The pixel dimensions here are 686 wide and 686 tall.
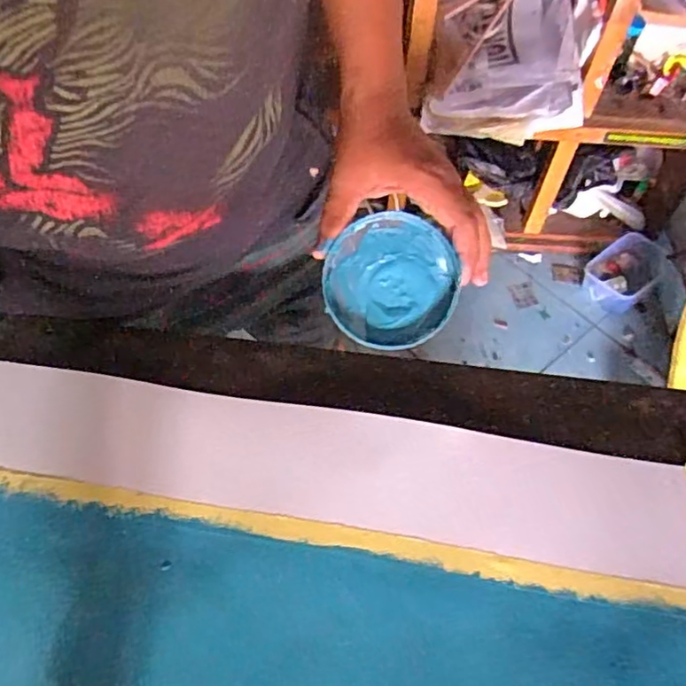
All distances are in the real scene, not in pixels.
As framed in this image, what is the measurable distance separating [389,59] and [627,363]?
118.5cm

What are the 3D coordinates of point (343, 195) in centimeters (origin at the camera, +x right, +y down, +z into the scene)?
(0.0, -9.9, 40.7)

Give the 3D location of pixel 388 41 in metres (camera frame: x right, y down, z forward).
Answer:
(0.032, -0.210, 0.420)

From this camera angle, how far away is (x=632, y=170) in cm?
155.2

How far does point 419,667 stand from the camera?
0.418m

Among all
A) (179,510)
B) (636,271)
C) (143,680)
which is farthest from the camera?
(636,271)

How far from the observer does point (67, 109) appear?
294 millimetres

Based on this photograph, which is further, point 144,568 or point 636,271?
point 636,271

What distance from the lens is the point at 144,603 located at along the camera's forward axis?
1.396 ft

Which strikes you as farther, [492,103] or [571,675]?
[492,103]

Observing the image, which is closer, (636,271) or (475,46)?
(475,46)

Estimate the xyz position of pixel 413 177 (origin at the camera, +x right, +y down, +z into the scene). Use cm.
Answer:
(4.5, -10.7, 39.4)

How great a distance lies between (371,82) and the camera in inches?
16.27

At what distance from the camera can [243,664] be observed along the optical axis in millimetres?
416

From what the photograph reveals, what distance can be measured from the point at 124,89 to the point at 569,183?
51.94 inches

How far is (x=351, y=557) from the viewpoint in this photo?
0.446 m

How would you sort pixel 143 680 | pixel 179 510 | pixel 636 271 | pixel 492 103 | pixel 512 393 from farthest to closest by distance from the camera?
pixel 636 271
pixel 492 103
pixel 512 393
pixel 179 510
pixel 143 680

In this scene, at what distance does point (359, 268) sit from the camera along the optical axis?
0.417 meters

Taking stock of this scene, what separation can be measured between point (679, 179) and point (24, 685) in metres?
1.576

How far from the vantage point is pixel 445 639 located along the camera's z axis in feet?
1.399

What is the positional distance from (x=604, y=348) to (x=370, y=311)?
45.88 inches

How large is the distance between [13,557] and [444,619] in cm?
31.1

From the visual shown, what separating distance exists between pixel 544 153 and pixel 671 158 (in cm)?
30.0
